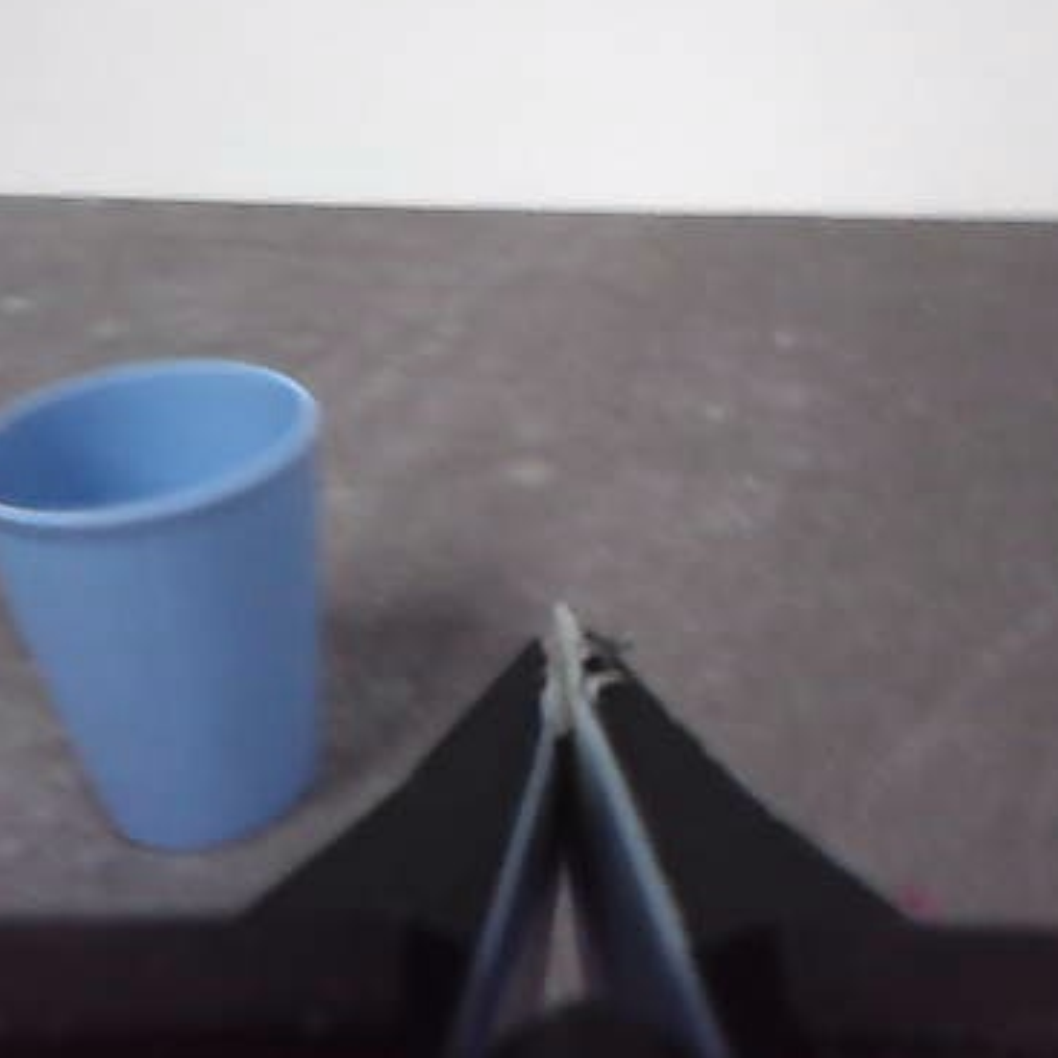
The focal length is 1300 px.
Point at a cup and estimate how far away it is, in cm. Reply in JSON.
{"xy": [99, 479], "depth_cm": 34.3}
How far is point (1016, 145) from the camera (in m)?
0.707
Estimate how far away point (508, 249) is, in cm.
74.0
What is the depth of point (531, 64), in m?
0.759
